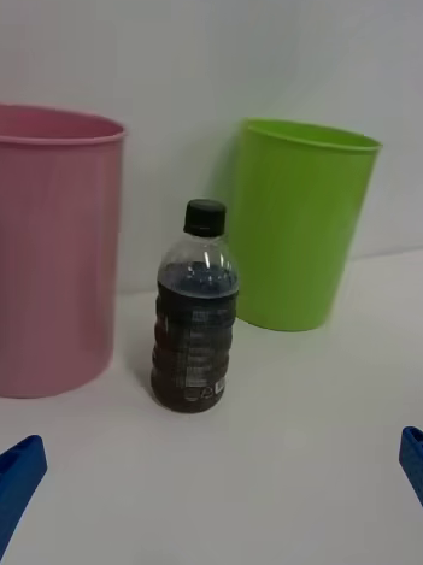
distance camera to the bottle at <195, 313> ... 37.4 cm.
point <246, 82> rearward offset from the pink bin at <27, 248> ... 21.1 cm.
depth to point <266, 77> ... 57.6 cm.
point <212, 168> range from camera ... 59.5 cm.
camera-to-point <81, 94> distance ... 49.0 cm.
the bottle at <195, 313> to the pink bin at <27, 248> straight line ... 13.4 cm.
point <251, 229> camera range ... 53.9 cm.
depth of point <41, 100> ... 47.5 cm.
